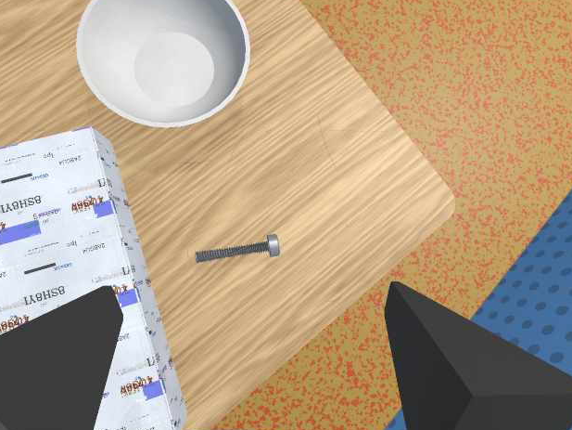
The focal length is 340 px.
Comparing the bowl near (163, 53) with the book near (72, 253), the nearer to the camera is the book.
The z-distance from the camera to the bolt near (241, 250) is 231 mm.
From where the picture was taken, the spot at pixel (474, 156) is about 272 mm away.
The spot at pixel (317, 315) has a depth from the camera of 244 mm.
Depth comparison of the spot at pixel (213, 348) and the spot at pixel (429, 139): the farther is the spot at pixel (429, 139).
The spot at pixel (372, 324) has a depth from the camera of 249 mm.
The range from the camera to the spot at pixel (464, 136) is 273 mm.
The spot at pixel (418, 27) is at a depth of 278 mm.
